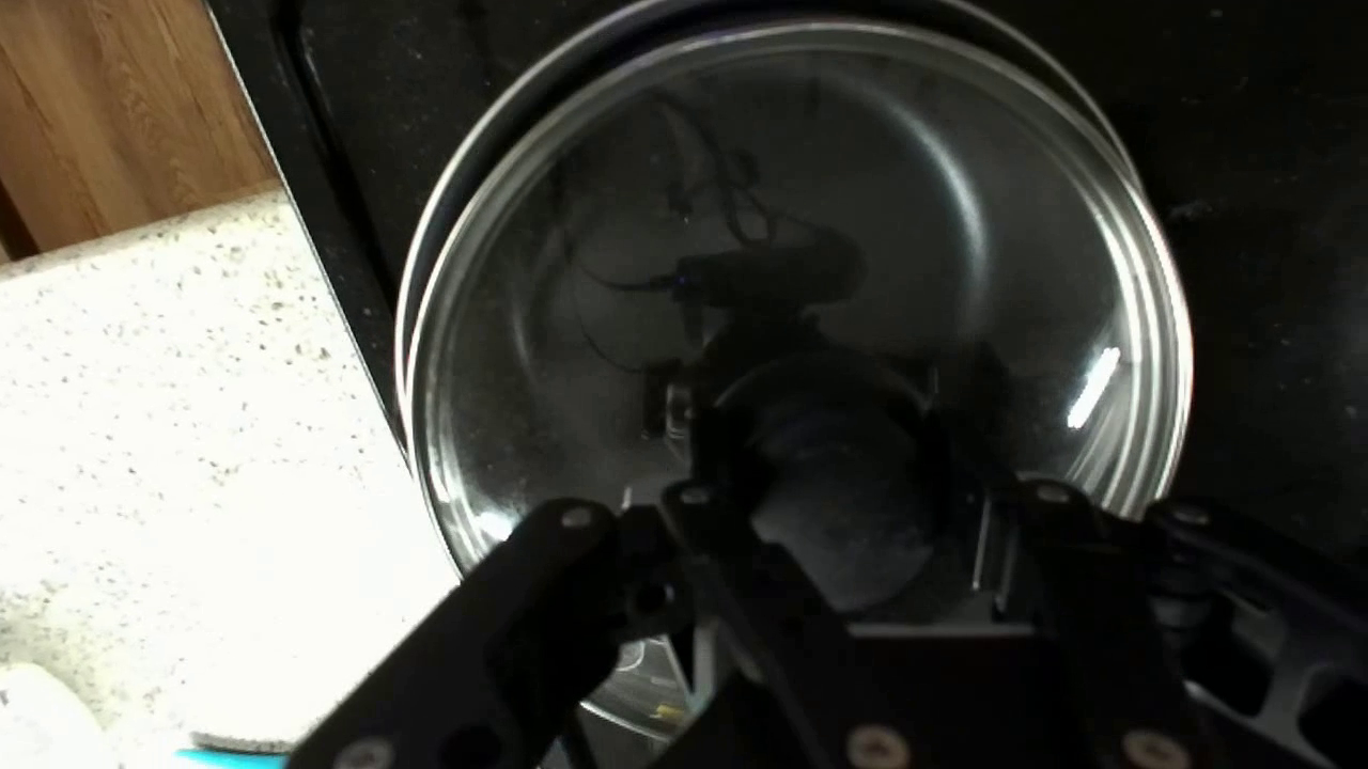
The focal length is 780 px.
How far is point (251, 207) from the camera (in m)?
0.328
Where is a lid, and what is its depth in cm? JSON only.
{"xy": [828, 167], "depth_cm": 24.6}
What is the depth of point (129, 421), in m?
0.359
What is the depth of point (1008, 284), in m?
0.253
